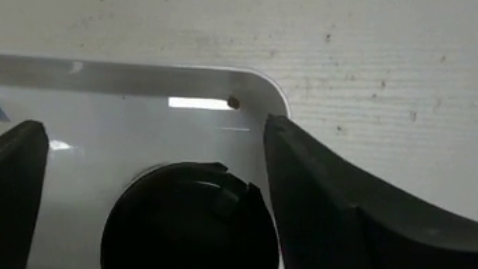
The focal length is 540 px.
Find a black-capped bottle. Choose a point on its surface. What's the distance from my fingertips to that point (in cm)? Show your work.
Where the fingertips would meet: at (154, 131), depth ≈ 14.9 cm
Black-capped bottle: at (189, 253), depth ≈ 12.5 cm
Forward = object depth − fingertip depth = 12.5 − 14.9 = -2.4 cm
Right of the fingertips ≈ 0.9 cm
Down from the fingertips ≈ 2.5 cm
Distance = √(forward² + right² + down²) = √((-2.4)² + 0.9² + 2.5²) = 3.6 cm
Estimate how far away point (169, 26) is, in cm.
24.2
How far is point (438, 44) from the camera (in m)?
0.244
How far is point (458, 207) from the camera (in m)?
0.229
